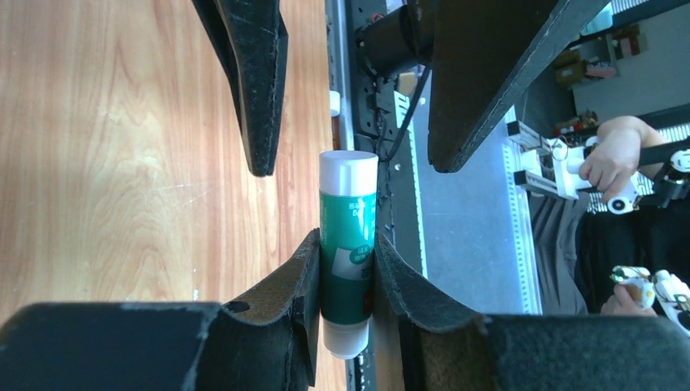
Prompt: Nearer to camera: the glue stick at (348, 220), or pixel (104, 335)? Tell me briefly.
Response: Pixel (104, 335) is closer.

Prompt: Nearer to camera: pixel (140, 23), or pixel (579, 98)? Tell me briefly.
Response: Pixel (140, 23) is closer.

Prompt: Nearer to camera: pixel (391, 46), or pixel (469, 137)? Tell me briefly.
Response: Pixel (469, 137) is closer.

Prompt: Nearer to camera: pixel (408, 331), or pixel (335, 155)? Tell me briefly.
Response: Pixel (408, 331) is closer.

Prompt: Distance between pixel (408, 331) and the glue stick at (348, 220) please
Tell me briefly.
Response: The distance is about 5.6cm.

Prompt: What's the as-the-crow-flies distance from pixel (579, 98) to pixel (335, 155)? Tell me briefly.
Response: My estimate is 611.3cm.

